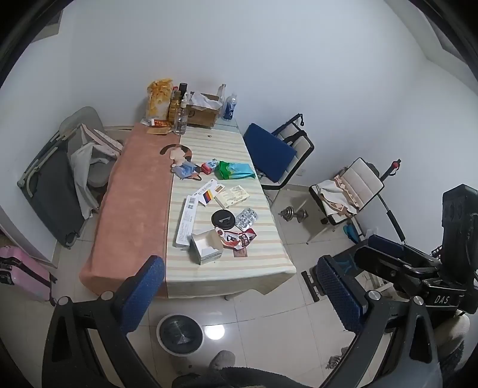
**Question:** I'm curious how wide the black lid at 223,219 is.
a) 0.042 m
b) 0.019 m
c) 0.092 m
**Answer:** c)

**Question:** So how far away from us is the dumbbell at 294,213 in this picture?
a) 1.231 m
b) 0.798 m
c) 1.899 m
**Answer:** c)

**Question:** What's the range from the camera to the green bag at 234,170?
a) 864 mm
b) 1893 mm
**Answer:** a)

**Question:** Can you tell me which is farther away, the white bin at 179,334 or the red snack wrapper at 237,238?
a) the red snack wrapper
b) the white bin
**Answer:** b)

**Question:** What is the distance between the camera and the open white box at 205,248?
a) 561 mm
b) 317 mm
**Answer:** a)

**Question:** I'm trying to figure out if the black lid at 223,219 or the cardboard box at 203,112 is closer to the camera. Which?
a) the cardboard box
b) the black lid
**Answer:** b)

